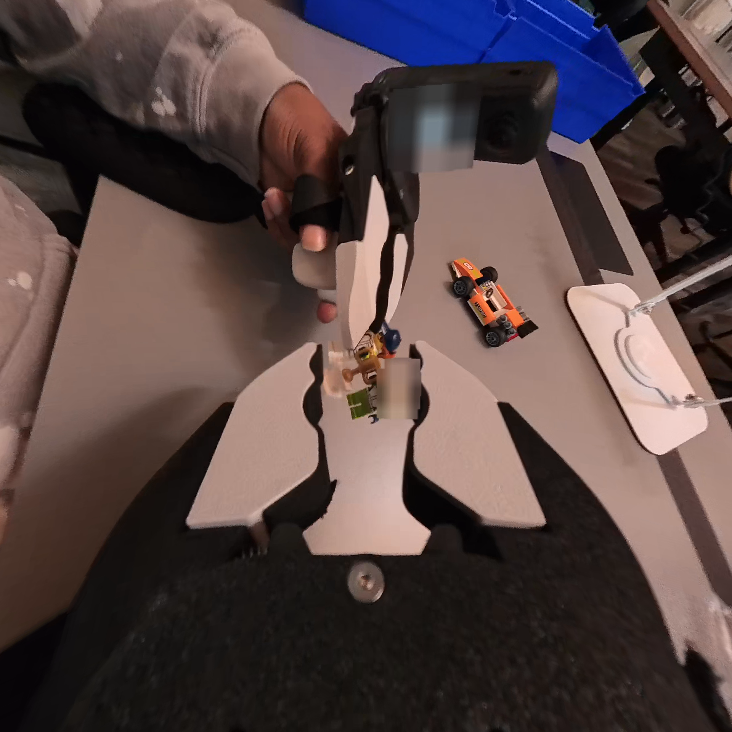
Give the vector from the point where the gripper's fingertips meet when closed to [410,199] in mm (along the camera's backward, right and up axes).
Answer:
(-64, 30, 105)

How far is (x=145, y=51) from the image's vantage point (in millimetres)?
204

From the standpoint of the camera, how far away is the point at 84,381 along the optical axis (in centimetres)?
19.3

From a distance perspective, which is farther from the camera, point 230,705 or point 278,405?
point 278,405

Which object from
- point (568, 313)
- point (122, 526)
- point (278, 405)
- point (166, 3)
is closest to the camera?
point (122, 526)

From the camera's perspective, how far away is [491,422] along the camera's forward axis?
86 mm

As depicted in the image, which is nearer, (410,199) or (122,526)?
(122,526)

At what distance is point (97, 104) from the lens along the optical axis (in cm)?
24.1

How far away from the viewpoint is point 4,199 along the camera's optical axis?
181 mm

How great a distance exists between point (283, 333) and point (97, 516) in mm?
160

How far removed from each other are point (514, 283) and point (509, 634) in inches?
15.79

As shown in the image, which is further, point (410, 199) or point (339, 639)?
point (410, 199)

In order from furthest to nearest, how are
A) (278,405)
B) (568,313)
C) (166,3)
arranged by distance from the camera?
(568,313), (166,3), (278,405)

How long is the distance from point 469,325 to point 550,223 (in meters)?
0.277

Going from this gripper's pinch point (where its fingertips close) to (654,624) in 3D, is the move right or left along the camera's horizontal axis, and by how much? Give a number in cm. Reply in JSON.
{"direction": "right", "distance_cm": 4.5}

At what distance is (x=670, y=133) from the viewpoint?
348.4 centimetres

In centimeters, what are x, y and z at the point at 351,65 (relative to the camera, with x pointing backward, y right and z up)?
(-42.4, -2.0, 41.6)

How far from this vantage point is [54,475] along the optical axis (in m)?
0.173

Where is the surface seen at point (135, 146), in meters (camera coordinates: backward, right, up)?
(-0.242, -0.182, 0.173)

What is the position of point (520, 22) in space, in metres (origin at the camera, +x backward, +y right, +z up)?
(-0.431, 0.216, 0.482)

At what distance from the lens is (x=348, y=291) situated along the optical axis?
16.1cm

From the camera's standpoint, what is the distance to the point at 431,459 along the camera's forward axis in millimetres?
75

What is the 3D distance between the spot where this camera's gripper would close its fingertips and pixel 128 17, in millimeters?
270

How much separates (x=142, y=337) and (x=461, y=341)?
0.902 ft

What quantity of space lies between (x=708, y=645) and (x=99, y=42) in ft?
2.288

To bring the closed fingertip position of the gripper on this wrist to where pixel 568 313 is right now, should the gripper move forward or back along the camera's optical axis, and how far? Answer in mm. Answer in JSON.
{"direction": "forward", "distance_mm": 255}

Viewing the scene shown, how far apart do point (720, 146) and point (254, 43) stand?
1.996m
